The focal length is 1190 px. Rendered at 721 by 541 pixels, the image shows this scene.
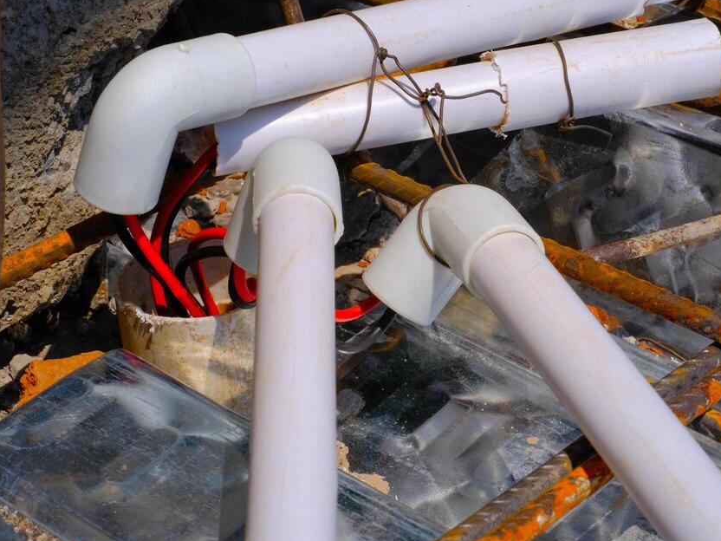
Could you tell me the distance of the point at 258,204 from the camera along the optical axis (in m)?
2.07

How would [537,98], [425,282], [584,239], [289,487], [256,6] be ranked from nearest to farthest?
[289,487] → [425,282] → [537,98] → [584,239] → [256,6]

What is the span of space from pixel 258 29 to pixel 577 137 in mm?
1329

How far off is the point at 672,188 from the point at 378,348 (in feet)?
3.17

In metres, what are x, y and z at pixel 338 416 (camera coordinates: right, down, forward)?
(-0.05, 0.32, 2.58)

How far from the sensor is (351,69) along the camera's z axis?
93.3 inches

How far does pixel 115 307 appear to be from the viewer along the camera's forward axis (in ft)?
9.51

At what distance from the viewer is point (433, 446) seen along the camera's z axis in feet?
8.14

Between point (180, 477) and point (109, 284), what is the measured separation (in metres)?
1.03

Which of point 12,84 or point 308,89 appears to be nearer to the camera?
point 308,89

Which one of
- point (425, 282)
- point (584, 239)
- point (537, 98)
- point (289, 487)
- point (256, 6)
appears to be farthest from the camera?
point (256, 6)

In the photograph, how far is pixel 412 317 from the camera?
2.15 meters

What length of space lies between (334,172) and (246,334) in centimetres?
59

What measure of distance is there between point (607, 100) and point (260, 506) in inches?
52.3

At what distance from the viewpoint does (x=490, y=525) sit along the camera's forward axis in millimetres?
1810

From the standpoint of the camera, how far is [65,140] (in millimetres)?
3071

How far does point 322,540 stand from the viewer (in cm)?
158

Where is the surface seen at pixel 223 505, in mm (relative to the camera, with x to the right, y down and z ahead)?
(-229, 391, 2004)

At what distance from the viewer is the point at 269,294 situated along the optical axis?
189cm

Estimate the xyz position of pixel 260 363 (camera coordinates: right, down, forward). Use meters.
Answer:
(-0.15, 0.14, 1.81)

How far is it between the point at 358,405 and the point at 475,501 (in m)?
0.36

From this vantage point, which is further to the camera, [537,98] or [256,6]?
[256,6]
